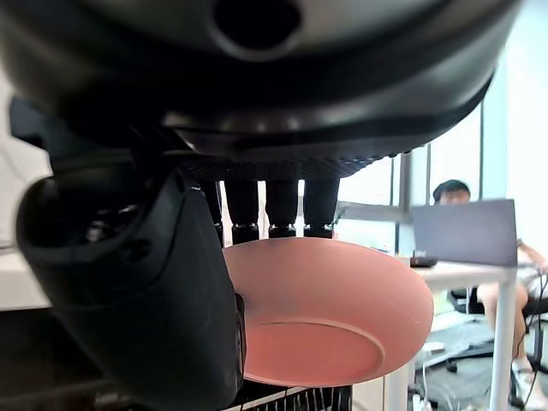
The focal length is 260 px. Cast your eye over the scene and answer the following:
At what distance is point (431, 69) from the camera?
48mm

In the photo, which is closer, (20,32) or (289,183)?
(20,32)

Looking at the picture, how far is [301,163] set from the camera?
0.249 feet

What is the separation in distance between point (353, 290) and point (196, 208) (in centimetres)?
7.5

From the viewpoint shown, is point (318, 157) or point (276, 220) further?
point (276, 220)

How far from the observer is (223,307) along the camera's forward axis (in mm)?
75

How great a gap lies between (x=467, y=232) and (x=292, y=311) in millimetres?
1193

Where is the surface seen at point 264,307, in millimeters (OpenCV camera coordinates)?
(-4, 37, 101)

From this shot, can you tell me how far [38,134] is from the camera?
0.049 metres

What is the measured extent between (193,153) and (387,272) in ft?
0.306

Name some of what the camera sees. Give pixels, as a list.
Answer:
- pink plate (330, 313)

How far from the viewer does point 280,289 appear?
0.338 feet

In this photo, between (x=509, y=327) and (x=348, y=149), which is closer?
(x=348, y=149)

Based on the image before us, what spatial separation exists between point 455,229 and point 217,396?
123.8 cm

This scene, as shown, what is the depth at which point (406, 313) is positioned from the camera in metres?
0.110

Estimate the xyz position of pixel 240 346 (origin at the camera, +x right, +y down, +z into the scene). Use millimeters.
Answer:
(-12, 46, 91)

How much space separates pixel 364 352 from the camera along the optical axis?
0.421ft

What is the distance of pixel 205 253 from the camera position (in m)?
0.065
